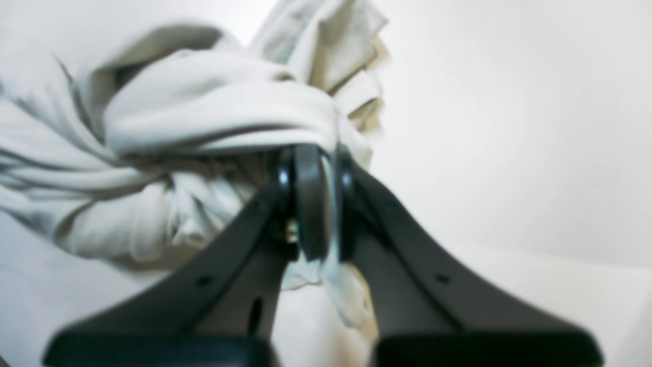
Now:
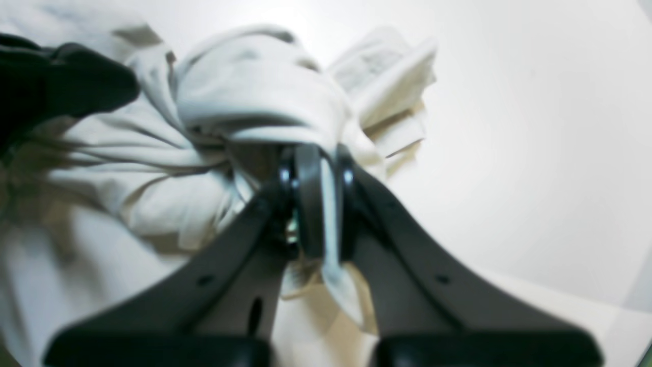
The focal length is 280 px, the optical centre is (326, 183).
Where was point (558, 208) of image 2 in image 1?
[571, 166]
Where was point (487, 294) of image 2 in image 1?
on the gripper
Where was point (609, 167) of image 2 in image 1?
[639, 105]
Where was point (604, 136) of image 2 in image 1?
[628, 67]
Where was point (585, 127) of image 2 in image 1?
[600, 59]
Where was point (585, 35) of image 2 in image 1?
out of view
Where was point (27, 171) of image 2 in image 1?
out of view
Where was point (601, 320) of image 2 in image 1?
[644, 293]
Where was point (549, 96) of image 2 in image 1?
[545, 28]
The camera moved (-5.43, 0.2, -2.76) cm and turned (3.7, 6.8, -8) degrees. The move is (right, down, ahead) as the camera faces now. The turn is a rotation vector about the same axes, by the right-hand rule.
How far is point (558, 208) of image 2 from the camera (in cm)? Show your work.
In image 1: (571, 166)
Lens distortion: small
Corrected for the turn = (571, 166) rotated by (-3.7, -6.8, 8) degrees = (517, 214)
Disparity in x = 517 - 558 = -41 px
Pixels from centre = 517 - 326 = 191 px
Depth = (focal length * move right - pixels from centre * move ahead) / disparity = (280 * (-5.43) - 191 * (-2.76)) / (-41) = (-1520.4 - (-527.16)) / (-41) = -993.24 / (-41) = 24.2 cm
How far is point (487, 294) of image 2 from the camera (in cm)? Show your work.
In image 1: it moves with the camera, so can't triangulate
Depth by eye: about 5.4 cm
